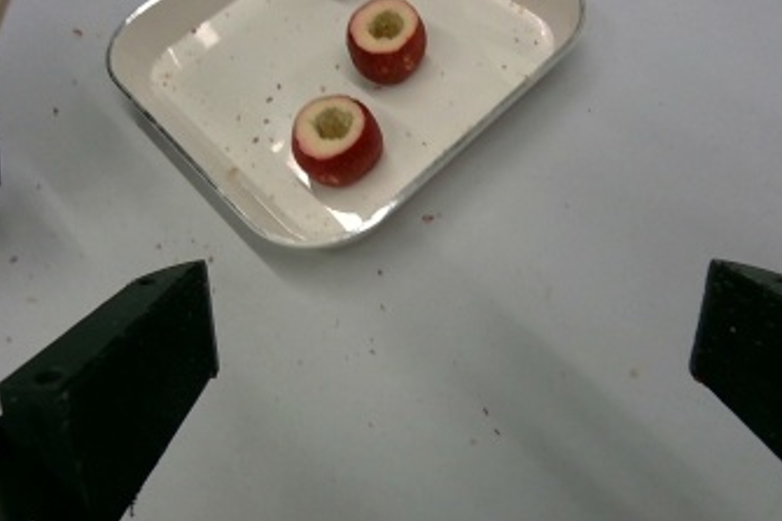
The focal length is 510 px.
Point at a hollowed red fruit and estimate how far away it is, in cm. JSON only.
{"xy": [334, 127], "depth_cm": 17.4}
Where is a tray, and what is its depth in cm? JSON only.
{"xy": [225, 52], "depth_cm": 21.9}
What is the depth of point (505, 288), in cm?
16.1
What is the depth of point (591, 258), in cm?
16.2
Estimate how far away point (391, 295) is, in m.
0.165
